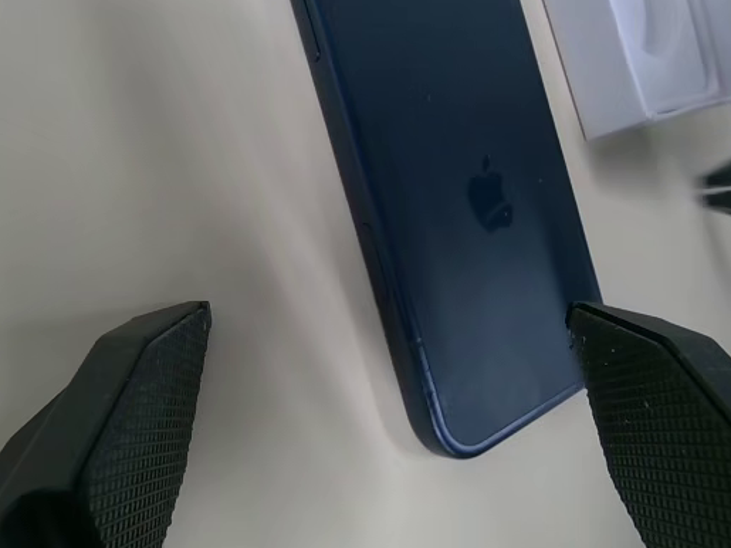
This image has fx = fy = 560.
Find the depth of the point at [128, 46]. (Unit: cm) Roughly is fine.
Depth: 10 centimeters.

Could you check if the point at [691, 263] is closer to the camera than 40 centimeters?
Yes

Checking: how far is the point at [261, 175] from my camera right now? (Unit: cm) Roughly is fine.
11 centimeters from the camera.

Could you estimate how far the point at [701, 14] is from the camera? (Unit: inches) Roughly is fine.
10 inches from the camera.

